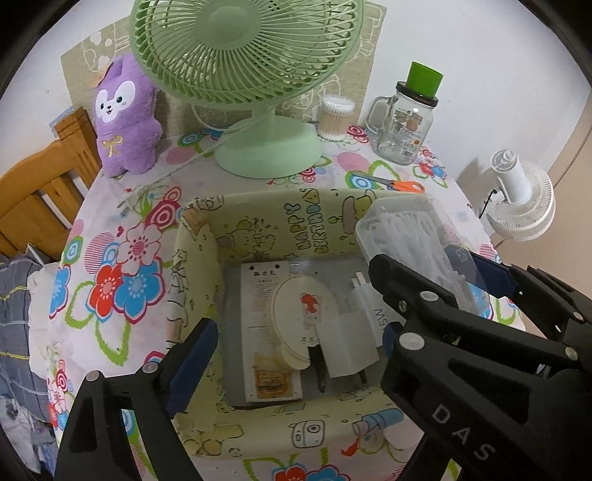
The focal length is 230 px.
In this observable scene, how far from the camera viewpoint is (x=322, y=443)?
8.0 cm

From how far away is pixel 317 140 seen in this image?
0.348 meters

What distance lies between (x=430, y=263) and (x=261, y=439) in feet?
0.431

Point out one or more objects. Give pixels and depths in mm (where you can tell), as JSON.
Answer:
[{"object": "wooden chair", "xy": [36, 192]}, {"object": "round cream case", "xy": [299, 315], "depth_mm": 175}, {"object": "green desk fan", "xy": [266, 148], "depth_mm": 309}, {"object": "white charger plug", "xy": [369, 305], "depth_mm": 175}, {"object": "purple plush", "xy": [125, 118]}, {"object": "yellow-green cartoon-print fabric bin", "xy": [192, 259], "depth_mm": 139}]

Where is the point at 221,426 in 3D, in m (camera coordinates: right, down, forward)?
(-0.042, 0.092, 0.094)

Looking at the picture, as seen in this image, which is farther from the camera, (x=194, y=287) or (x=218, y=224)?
(x=218, y=224)

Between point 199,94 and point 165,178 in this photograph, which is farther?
point 165,178

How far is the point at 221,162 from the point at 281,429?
0.340 m

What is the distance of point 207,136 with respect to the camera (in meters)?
0.357

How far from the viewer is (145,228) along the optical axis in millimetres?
248

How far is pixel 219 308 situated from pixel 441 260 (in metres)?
0.171

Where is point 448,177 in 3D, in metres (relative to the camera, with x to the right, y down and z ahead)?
(0.307, -0.166, 0.369)

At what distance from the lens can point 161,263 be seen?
227mm

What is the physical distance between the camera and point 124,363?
0.546ft

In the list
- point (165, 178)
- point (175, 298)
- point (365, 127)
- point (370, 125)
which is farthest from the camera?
point (365, 127)

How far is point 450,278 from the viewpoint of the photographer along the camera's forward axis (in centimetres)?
11.4

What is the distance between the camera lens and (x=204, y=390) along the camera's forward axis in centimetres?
11.1

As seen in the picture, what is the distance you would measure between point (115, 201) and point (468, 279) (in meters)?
0.444
